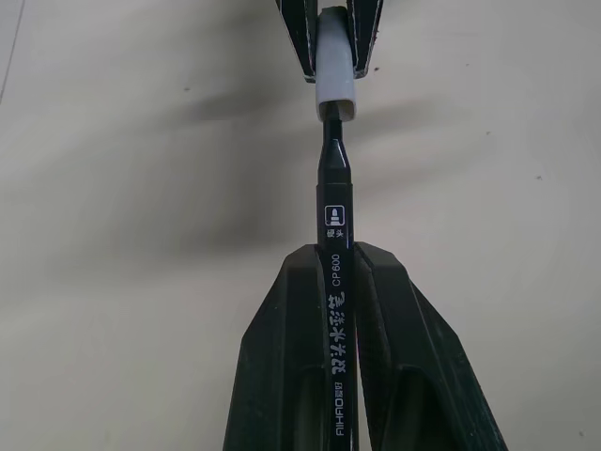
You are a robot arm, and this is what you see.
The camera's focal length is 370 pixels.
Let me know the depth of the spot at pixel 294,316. 6.7 cm.
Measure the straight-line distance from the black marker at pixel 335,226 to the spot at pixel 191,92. 13.6 cm.
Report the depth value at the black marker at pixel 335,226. 9.3 cm.
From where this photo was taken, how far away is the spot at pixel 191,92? 19.0 cm.
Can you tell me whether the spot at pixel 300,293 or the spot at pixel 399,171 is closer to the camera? The spot at pixel 300,293.
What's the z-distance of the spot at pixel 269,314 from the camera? 7.0 cm.
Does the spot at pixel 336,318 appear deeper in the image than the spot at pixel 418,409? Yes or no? Yes.
